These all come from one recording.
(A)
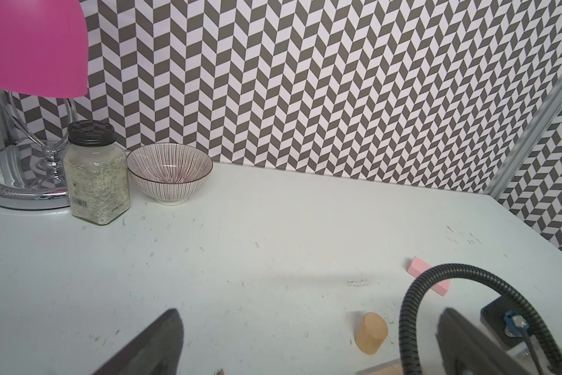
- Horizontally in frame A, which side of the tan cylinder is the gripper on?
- Left
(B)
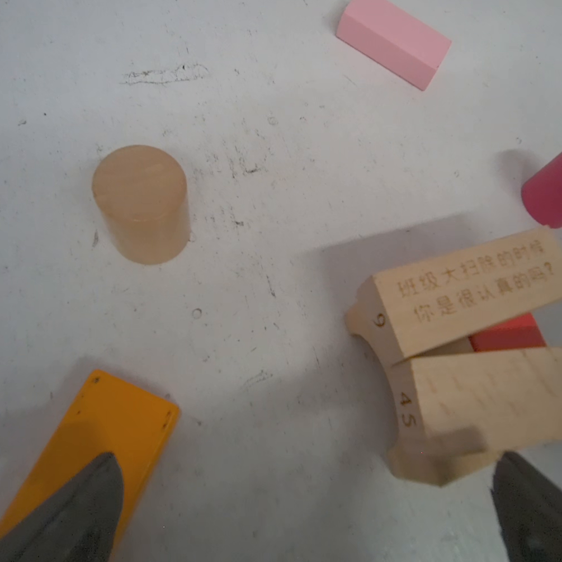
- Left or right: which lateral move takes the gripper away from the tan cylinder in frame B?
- Right
